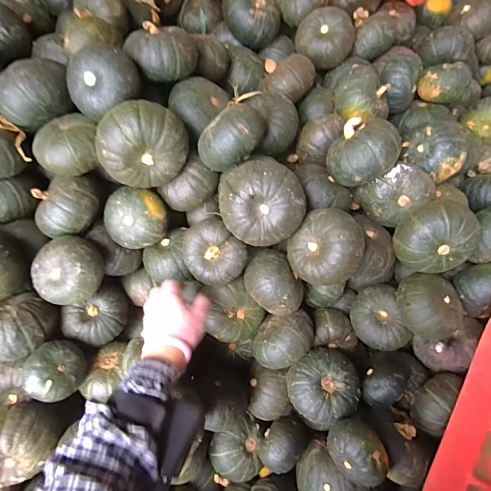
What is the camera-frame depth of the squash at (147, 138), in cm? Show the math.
Opposite edges: (94, 145), (189, 145)
Real size parallel to the image plane ~ 14.0 cm
Apparent size = 189 - 94 = 95 px
Focal length ~ 350 px
Depth = focal length * real size / apparent size = 350 * 14.0 / 95 = 51.6 cm
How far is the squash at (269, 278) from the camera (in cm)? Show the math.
Opposite edges: (255, 254), (293, 312)
Real size parallel to the image plane ~ 11.0 cm
Apparent size = sqrt((293 - 255)**2 + (312 - 254)**2) = 69 px
Depth = focal length * real size / apparent size = 350 * 11.0 / 69 = 55.8 cm
